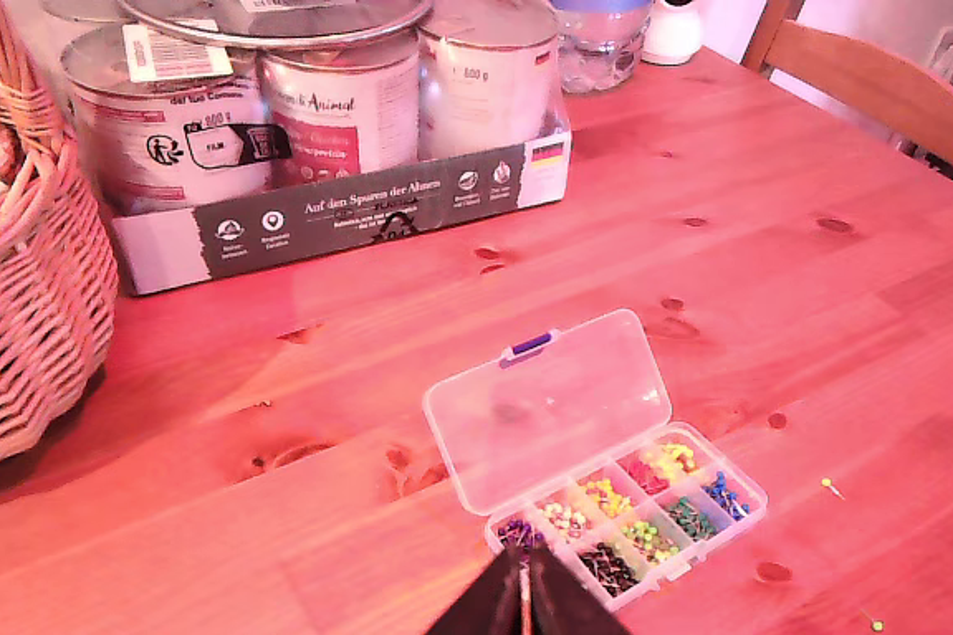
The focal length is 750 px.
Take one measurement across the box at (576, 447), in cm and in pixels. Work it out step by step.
True span ≈ 12.8 cm
Endpoints: (508, 348), (668, 579)
Span in pixels = √((668 − 508)² + (579 − 348)²) = 281 px
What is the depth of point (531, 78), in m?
0.479
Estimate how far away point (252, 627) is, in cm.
30.9
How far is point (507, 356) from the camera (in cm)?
35.6
